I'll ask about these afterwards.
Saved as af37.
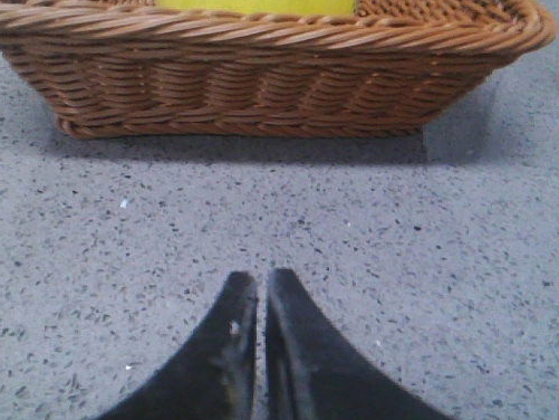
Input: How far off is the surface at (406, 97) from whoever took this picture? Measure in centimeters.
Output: 23.7 centimetres
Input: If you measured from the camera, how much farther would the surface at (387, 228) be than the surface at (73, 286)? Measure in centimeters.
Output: 3.8 centimetres
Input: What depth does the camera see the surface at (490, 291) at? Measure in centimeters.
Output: 19.3 centimetres
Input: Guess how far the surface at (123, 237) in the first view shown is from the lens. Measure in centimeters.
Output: 19.7 centimetres
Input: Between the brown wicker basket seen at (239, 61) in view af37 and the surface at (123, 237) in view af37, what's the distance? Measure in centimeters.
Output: 7.8 centimetres
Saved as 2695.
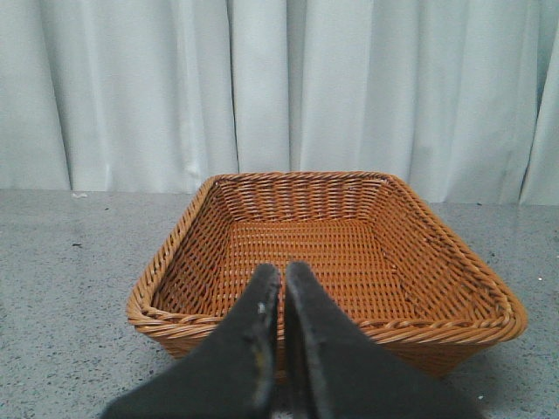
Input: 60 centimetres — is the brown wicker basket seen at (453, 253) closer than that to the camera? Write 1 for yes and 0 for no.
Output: 1
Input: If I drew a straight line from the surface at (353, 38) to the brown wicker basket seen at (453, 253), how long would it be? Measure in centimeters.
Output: 37.0 centimetres
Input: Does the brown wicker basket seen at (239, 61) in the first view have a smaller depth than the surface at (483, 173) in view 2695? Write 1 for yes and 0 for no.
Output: 1
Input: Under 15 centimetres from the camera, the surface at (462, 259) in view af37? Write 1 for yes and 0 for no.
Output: 0
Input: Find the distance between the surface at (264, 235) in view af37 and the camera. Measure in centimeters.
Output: 20.5 centimetres
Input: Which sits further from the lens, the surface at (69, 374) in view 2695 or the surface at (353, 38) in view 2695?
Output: the surface at (353, 38) in view 2695
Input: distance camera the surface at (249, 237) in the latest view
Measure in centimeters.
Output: 49.7 centimetres
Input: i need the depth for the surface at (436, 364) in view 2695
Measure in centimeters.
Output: 26.8 centimetres
